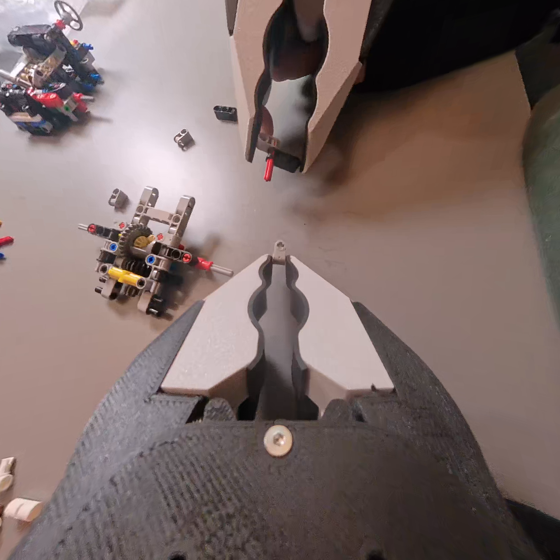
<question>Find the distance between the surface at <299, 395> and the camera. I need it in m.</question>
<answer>The camera is 0.135 m from the surface at <299, 395>.</answer>
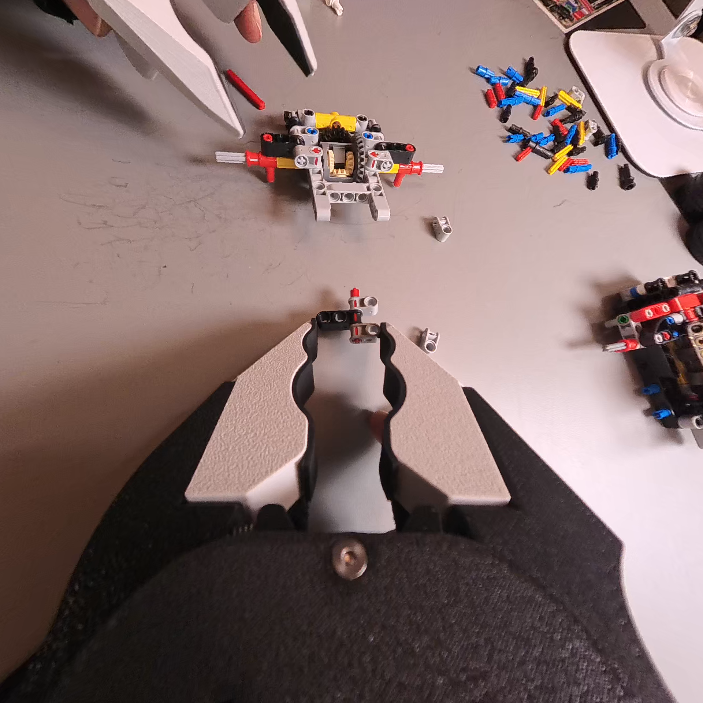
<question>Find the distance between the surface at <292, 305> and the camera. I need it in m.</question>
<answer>The camera is 0.162 m from the surface at <292, 305>.</answer>
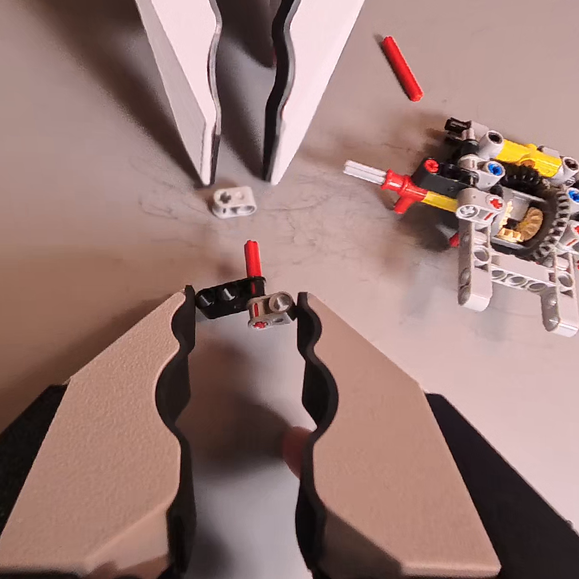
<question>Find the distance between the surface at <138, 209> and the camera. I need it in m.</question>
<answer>The camera is 0.166 m from the surface at <138, 209>.</answer>
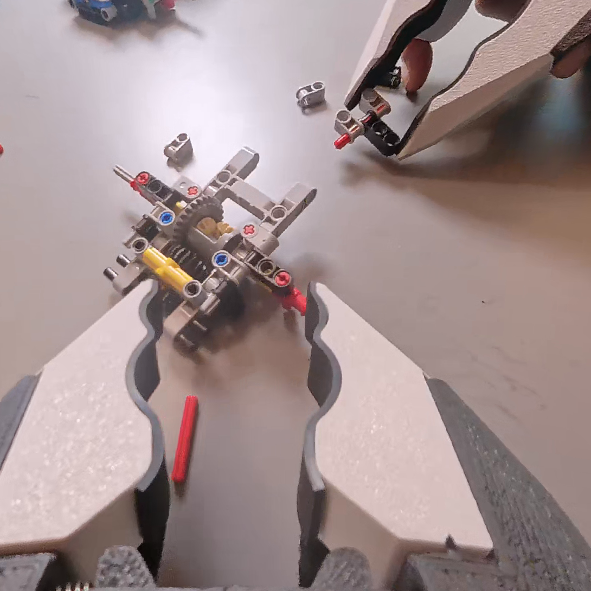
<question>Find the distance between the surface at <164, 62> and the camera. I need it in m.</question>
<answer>The camera is 0.276 m from the surface at <164, 62>.</answer>
